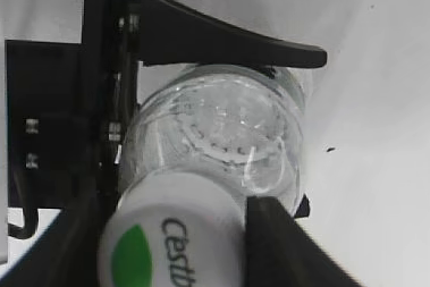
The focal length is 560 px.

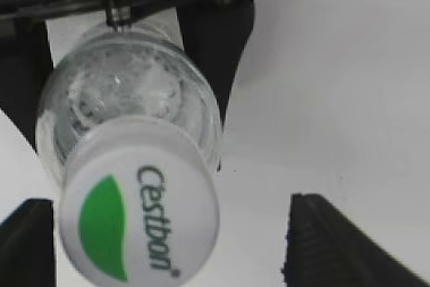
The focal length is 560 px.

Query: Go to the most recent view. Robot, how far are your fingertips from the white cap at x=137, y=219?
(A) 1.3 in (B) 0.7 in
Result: (B)
